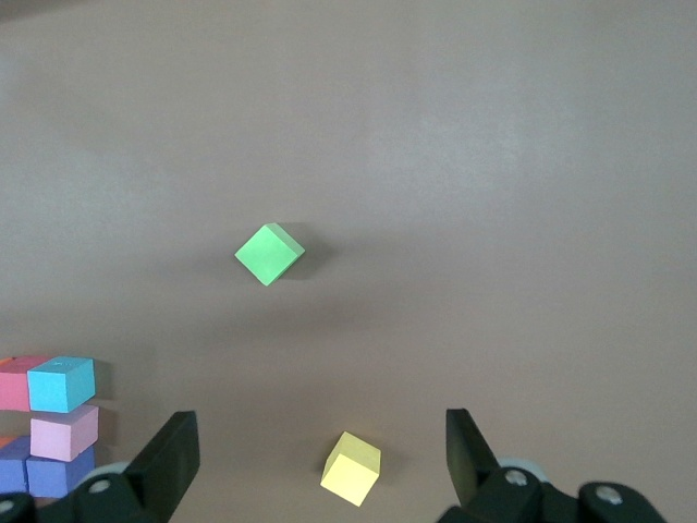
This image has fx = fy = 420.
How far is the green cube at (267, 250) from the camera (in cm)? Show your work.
Physical span: about 6.0 cm
Opposite edges: (253, 236), (286, 269)
Span in pixels = sqrt((286 - 253)^2 + (269 - 236)^2) = 47 px
Depth = focal length * physical span / span in pixels = 420 * 6.0 / 47 = 53.6 cm
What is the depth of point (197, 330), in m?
0.637
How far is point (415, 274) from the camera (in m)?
0.595
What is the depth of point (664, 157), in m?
0.542
